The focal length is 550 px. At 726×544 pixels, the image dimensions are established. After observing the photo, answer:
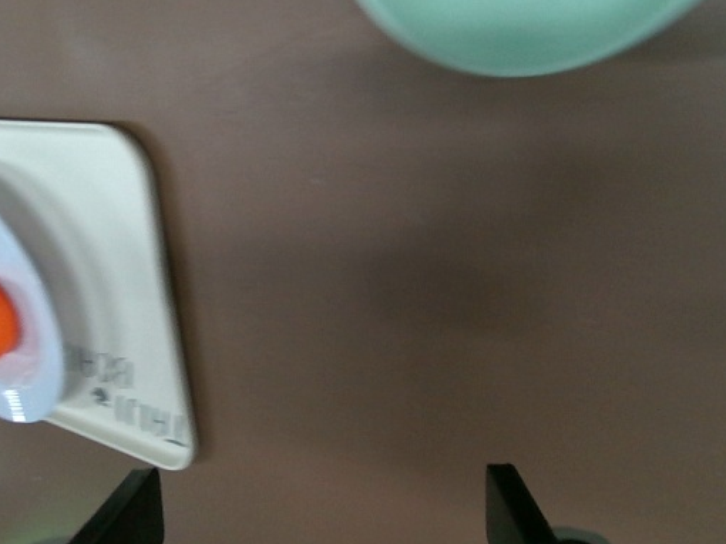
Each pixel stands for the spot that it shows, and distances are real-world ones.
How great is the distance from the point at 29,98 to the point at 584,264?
0.375 m

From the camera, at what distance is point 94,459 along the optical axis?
50.9 centimetres

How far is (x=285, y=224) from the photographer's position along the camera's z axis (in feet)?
1.033

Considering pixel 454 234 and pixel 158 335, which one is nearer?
pixel 454 234

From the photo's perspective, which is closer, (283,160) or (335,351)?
(283,160)

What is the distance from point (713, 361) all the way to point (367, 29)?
0.213 metres

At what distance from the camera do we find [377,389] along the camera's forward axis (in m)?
0.325

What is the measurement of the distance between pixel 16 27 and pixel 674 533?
0.491 metres

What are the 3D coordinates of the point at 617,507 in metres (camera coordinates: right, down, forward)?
(0.130, 0.121, 0.280)

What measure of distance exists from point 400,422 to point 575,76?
20.8 centimetres

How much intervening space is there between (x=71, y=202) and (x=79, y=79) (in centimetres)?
8.7

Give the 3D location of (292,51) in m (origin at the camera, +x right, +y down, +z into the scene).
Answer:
(-0.035, -0.111, 0.277)

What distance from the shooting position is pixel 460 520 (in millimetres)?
331

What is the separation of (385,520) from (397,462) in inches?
2.07

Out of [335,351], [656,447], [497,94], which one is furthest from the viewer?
[335,351]

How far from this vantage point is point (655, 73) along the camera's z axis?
0.210 meters

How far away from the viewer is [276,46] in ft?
0.916

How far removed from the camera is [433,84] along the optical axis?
0.821ft

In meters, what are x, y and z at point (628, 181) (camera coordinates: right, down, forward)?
(0.110, -0.037, 0.227)

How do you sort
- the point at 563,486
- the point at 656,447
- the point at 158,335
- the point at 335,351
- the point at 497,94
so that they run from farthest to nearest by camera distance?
the point at 158,335
the point at 335,351
the point at 563,486
the point at 656,447
the point at 497,94

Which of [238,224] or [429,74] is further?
[238,224]

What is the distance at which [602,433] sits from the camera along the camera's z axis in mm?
270

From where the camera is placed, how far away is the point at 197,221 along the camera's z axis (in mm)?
345
